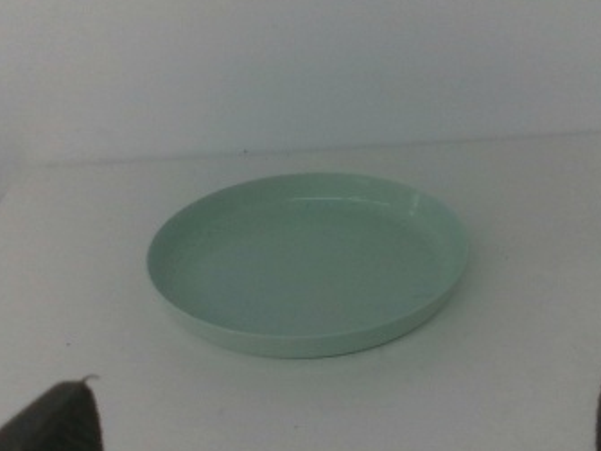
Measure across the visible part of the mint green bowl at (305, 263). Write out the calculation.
Actual size ≈ 17.9 cm
Edges: (148, 265), (463, 265)
Apparent size = 463 - 148 = 315 px
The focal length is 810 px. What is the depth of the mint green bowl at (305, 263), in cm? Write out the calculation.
Depth = focal length × actual size / apparent size = 810 × 17.9 / 315 = 46.0 cm
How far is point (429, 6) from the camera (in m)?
0.58
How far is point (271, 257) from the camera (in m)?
0.49
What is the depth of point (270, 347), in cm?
40.0
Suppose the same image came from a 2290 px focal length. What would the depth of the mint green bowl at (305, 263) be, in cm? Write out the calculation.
Depth = focal length × actual size / apparent size = 2290 × 17.9 / 315 = 130.1 cm
